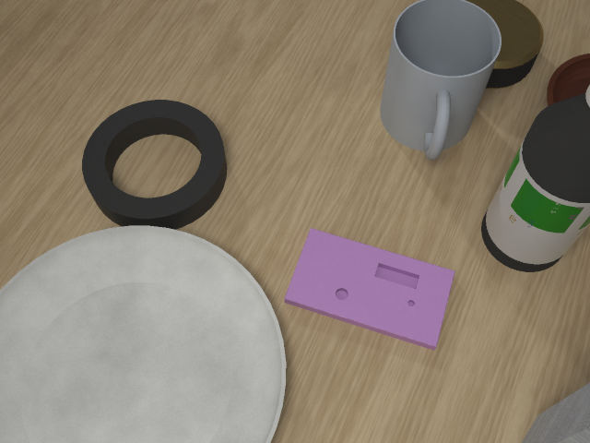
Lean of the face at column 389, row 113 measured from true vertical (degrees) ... 0
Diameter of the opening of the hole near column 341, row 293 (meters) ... 0.009
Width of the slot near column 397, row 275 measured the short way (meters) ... 0.012
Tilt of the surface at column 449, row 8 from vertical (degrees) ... 0
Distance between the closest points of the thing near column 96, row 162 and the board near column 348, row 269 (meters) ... 0.080
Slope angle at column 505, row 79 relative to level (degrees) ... 90
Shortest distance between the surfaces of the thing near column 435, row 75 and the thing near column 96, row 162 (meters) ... 0.137
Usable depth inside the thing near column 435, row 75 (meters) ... 0.090
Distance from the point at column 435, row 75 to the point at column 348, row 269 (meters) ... 0.154
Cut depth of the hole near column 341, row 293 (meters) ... 0.005
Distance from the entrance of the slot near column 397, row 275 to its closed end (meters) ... 0.006
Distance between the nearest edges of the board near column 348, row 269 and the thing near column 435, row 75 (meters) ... 0.078
